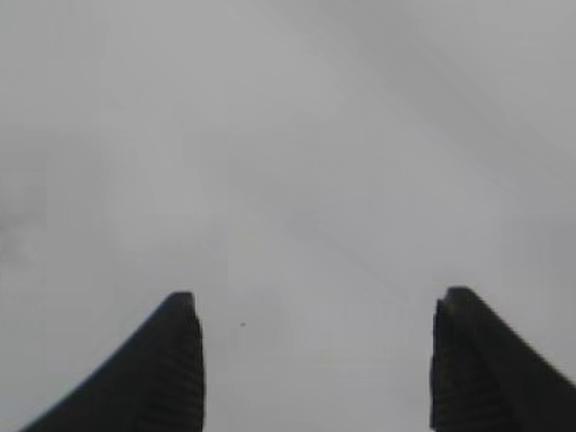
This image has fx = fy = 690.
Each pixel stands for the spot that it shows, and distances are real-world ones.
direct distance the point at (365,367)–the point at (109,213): 131 millimeters
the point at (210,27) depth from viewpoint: 283 millimeters
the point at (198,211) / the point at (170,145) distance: 31 millimeters
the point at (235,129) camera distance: 292 millimeters
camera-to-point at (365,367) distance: 311 millimeters
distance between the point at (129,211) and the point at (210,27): 86 millimeters
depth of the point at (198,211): 302 millimeters
